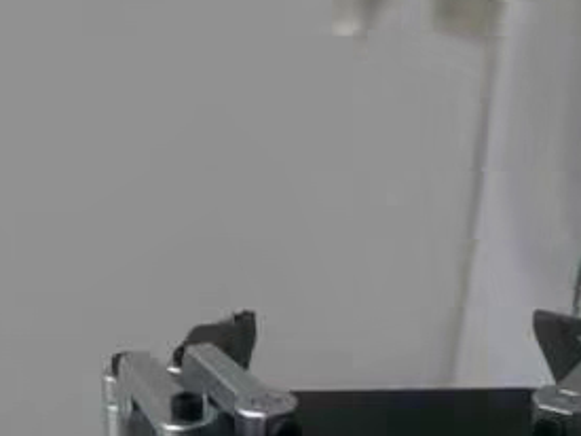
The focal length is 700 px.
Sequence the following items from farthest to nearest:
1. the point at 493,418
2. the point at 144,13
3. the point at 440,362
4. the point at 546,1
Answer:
the point at 440,362
the point at 144,13
the point at 546,1
the point at 493,418

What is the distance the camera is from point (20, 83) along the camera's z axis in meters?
0.648

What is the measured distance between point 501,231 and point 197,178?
0.292 metres

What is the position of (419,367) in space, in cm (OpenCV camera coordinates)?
(13.8, 15.7, 74.2)

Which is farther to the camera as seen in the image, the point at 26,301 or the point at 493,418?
the point at 26,301

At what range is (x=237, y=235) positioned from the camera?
696mm

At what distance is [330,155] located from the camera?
68.0 cm

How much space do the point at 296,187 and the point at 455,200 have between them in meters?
0.162

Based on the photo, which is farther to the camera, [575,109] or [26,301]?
[26,301]

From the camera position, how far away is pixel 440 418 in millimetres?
168

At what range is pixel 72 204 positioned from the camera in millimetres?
680

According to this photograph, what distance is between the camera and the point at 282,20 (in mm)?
643

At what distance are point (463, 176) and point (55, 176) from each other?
15.54 inches

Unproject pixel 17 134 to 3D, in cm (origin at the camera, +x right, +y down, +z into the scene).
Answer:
(-24.9, -7.8, 66.0)

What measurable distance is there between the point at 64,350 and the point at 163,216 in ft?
0.546

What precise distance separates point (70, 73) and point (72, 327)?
246 millimetres

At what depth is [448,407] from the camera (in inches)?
6.77

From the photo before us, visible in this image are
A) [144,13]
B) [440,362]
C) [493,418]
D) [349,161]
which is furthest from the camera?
[440,362]

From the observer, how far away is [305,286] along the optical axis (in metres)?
0.713

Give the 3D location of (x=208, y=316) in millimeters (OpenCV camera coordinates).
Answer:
(-80, 97, 716)

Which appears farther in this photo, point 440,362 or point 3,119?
point 440,362

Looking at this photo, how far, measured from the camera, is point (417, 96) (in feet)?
2.192

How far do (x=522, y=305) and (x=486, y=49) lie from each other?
0.255 metres
